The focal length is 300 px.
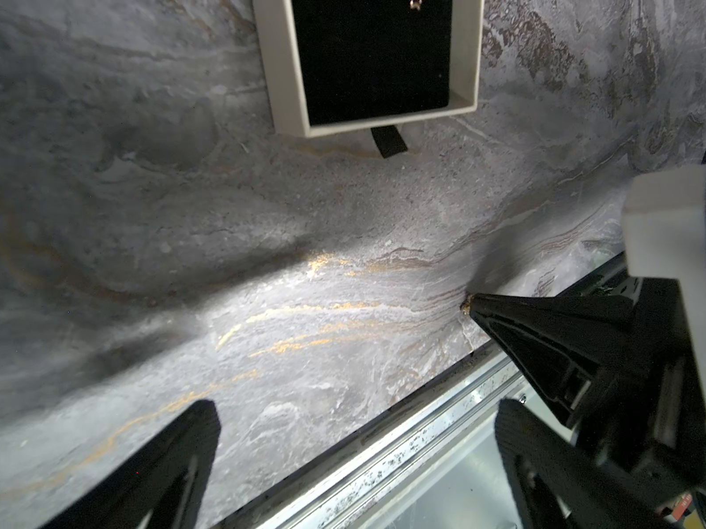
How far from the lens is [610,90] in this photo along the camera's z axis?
0.726ft

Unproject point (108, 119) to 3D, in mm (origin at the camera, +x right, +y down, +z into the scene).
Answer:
(-71, -40, 86)

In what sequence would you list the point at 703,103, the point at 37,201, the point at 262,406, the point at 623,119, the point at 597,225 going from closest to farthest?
the point at 37,201 → the point at 262,406 → the point at 623,119 → the point at 597,225 → the point at 703,103

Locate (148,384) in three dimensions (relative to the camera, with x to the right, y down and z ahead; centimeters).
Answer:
(-7.8, 4.3, 11.7)

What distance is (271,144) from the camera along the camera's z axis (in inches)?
4.35

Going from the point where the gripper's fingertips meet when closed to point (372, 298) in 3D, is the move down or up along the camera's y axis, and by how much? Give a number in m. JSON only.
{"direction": "up", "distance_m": 0.029}

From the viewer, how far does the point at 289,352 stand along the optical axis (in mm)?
146

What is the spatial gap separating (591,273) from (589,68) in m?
0.204

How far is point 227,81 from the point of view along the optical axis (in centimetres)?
9.7

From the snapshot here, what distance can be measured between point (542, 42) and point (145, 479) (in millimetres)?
249

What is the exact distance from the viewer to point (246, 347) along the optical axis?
13.3cm

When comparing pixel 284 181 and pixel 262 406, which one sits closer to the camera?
pixel 284 181

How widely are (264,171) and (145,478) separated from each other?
0.090 meters

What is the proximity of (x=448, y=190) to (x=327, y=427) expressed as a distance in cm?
14.6

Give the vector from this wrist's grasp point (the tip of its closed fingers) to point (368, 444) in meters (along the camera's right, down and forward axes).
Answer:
(0.008, 0.067, 0.106)

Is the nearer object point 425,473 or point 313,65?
point 313,65

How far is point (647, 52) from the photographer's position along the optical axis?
0.231 meters

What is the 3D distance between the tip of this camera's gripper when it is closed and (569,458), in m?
0.056

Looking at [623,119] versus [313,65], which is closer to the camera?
[313,65]

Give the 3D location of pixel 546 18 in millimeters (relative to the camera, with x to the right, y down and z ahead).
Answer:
(112, -133, 161)

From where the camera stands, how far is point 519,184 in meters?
0.197

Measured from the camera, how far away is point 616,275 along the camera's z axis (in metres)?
0.352

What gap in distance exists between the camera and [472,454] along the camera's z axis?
0.950ft

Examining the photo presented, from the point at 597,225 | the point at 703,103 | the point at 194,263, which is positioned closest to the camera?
the point at 194,263

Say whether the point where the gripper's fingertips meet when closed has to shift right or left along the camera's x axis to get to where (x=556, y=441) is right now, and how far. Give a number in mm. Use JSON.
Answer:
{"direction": "right", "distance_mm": 48}

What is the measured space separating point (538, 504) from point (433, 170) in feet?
0.427

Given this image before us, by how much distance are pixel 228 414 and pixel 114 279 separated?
0.075 m
